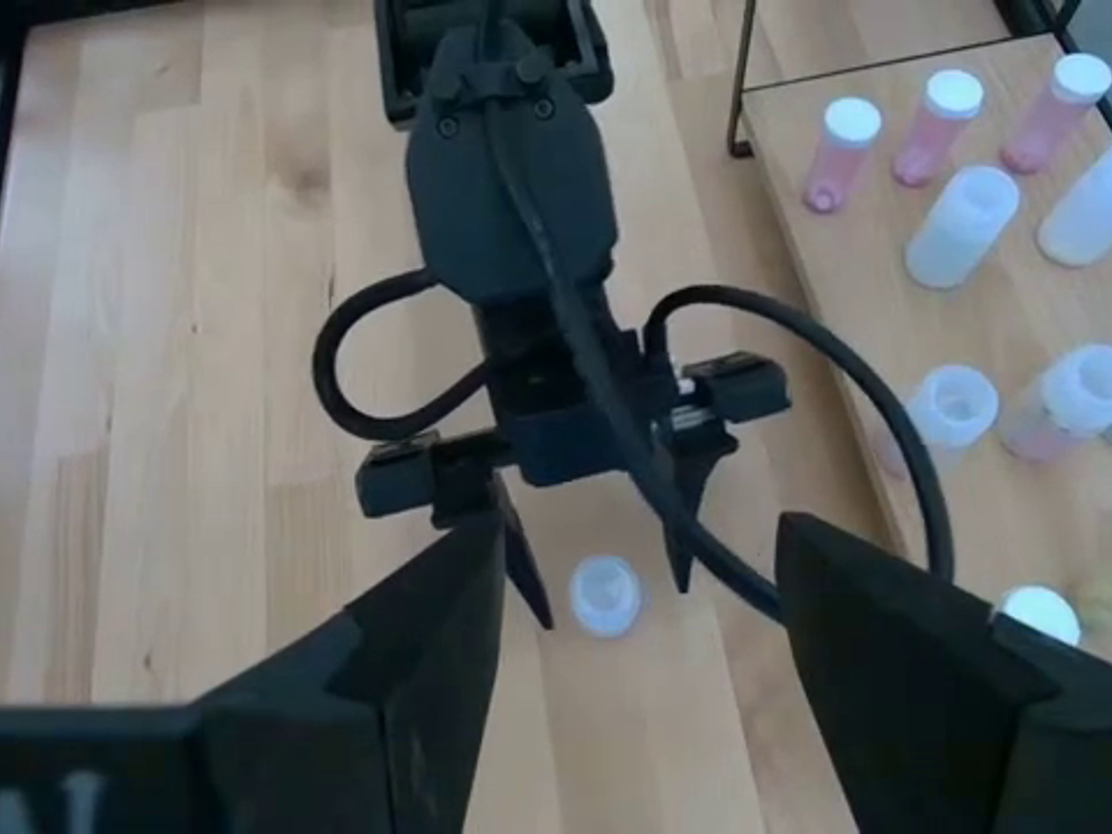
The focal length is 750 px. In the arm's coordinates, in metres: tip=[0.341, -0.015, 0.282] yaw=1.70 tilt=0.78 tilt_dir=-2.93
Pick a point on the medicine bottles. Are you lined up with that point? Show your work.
Medicine bottles: at (990, 221)
Going straight down, the gripper lands at: (637, 683)
Gap right in the picture ≈ 0.170 m
Gap up in the picture ≈ 0.194 m
Picture right, in the arm's axes = (cos(yaw), sin(yaw)) = (cos(1.70), sin(1.70)) = (-0.129, 0.992)
Picture up, in the arm's axes = (-sin(yaw), cos(yaw)) = (-0.992, -0.129)
Move = gap right × picture right + gap up × picture up = 0.170 × (-0.129, 0.992) + 0.194 × (-0.992, -0.129) = (-0.214, 0.144) m
New position = tip + move = (0.341, -0.015) + (-0.214, 0.144) = (0.127, 0.129) m
Distance to move = √((-0.214)² + 0.144²) = 0.258 m
Lined up (within 0.02 m)? 0.258 ≥ 0.02, so no
